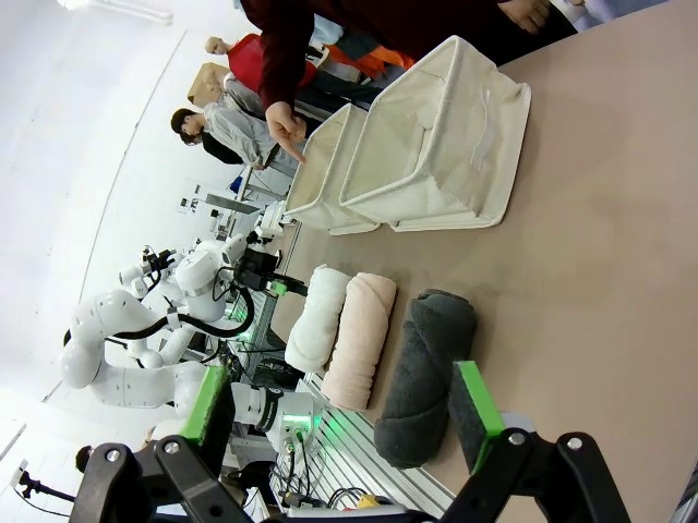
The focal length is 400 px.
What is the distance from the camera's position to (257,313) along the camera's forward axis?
2.253m

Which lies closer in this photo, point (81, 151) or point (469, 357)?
point (469, 357)

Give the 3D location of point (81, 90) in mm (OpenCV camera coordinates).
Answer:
(-3231, -2142, 3643)

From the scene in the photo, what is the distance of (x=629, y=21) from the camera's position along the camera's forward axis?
0.322 m

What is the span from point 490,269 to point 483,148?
0.486 ft

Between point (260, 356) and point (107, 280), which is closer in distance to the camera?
point (260, 356)

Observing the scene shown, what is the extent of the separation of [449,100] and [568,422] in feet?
1.184

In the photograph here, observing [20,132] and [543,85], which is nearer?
[543,85]

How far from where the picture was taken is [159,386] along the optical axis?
2.997ft

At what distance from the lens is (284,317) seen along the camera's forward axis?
116.5cm

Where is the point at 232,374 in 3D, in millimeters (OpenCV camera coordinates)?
(-700, 631, 2248)

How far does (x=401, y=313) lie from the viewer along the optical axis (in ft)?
1.982

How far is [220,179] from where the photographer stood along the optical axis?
4527 millimetres

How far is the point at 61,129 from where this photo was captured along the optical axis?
3.618m

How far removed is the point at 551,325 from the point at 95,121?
16.546 feet

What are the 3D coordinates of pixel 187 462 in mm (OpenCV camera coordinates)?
(-40, 48, 84)

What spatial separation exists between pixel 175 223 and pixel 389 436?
4540 mm

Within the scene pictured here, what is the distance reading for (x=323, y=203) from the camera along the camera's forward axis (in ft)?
2.355

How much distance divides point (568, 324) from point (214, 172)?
4691mm

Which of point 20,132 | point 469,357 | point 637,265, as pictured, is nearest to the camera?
point 637,265

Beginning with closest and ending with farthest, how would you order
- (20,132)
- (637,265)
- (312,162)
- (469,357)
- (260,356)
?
(637,265), (469,357), (312,162), (260,356), (20,132)

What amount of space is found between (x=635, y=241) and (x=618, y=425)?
0.529 feet

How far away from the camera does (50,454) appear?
259.4 cm
